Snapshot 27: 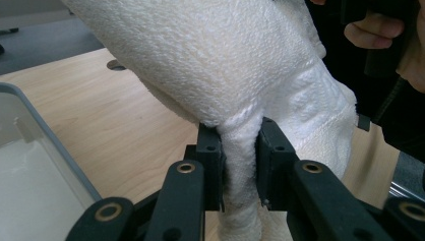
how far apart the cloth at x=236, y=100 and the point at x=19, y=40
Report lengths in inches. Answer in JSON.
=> {"value_in": 82.4}
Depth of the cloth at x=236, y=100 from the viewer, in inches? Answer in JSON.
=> {"value_in": 3.3}
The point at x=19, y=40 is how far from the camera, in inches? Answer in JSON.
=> {"value_in": 61.4}
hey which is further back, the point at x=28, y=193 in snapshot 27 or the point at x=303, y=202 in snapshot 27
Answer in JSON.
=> {"value": "point at x=28, y=193 in snapshot 27"}
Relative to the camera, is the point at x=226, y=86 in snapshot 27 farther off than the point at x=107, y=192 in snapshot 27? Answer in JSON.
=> {"value": false}
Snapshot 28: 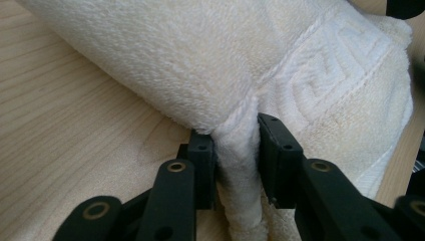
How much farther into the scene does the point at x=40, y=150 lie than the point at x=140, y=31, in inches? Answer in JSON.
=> {"value_in": 1.0}
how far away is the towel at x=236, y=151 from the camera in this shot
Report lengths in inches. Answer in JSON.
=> {"value_in": 3.2}
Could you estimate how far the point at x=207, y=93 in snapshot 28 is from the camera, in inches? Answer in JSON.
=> {"value_in": 3.1}
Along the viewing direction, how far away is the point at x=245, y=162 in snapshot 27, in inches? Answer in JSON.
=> {"value_in": 3.4}
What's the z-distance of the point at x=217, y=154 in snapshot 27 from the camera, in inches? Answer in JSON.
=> {"value_in": 2.9}
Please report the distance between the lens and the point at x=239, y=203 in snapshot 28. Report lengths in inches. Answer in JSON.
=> {"value_in": 3.3}
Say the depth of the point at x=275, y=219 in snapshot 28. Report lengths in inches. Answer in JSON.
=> {"value_in": 3.3}
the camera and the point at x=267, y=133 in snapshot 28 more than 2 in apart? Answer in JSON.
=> {"value": true}
